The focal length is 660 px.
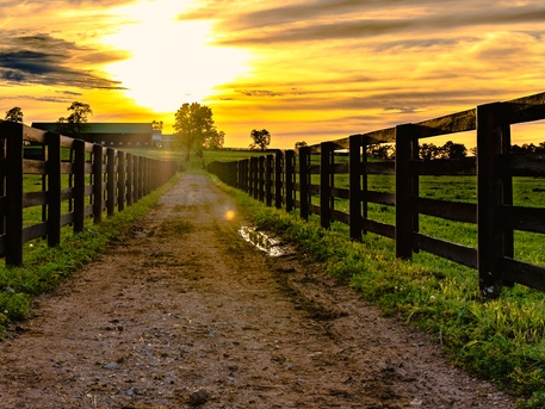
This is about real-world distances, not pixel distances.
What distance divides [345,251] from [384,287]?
2.46 meters

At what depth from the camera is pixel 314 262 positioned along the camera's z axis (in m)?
9.26

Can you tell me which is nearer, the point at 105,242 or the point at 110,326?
the point at 110,326

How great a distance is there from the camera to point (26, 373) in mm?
4223

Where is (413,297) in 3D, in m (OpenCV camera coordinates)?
(1.31, 0.88, 6.36)

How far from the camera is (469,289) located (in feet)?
22.1

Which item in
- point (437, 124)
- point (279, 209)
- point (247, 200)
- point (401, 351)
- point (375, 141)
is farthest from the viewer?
point (247, 200)

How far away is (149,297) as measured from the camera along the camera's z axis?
678cm

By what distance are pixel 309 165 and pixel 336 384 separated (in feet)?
34.9

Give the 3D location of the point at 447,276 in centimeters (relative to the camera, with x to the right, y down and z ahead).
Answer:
(194, 80, 758)

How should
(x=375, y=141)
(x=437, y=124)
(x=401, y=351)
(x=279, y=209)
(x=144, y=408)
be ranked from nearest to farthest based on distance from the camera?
(x=144, y=408), (x=401, y=351), (x=437, y=124), (x=375, y=141), (x=279, y=209)

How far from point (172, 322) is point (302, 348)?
129 cm

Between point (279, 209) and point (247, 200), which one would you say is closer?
point (279, 209)

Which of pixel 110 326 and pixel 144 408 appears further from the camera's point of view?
pixel 110 326

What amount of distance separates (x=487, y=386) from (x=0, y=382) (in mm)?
3071

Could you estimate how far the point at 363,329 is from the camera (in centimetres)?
570

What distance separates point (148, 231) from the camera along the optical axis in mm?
13495

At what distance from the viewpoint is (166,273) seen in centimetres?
832

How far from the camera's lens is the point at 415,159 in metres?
8.68

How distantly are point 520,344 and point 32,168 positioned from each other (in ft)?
22.0

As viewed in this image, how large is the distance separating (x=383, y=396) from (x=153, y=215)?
14.6m

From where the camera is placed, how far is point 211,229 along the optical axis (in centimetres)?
1387

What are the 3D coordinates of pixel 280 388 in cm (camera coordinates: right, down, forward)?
(5, 115, 415)
